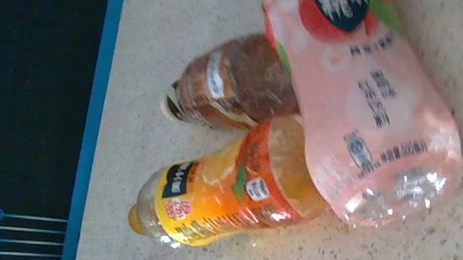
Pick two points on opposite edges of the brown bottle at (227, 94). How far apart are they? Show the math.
Real size ≈ 5.1 cm
Opposite edges: (213, 50), (239, 128)
Size in the image = √((239 − 213)² + (128 − 50)²) = 82 px
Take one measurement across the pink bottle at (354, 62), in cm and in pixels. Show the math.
Real size ≈ 6.0 cm
Opposite edges: (294, 92), (405, 37)
Size in the image = √((405 − 294)² + (92 − 37)²) = 124 px
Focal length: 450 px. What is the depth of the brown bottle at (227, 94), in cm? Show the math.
Depth = focal length × real size / size in the image = 450 × 5.1 / 82 = 28.0 cm
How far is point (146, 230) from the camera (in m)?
0.329
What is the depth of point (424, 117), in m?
0.184
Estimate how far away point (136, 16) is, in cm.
56.6
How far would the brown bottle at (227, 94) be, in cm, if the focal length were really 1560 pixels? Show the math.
Depth = focal length × real size / size in the image = 1560 × 5.1 / 82 = 97.0 cm
